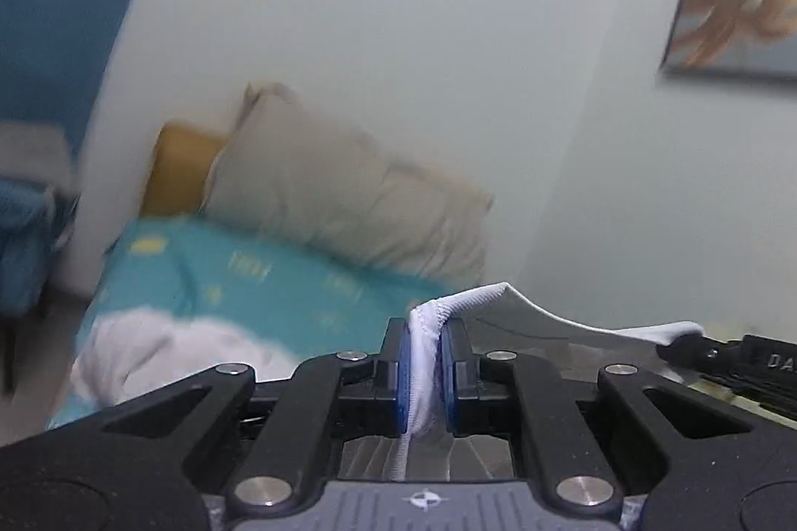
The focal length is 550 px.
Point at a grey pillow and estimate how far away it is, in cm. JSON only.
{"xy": [295, 176], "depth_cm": 117.3}
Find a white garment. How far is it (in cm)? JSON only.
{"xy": [140, 349], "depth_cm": 44.0}
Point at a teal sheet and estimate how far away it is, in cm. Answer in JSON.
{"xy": [189, 266], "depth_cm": 86.6}
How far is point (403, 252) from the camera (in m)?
1.24
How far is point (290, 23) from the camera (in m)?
1.29
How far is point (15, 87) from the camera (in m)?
1.00
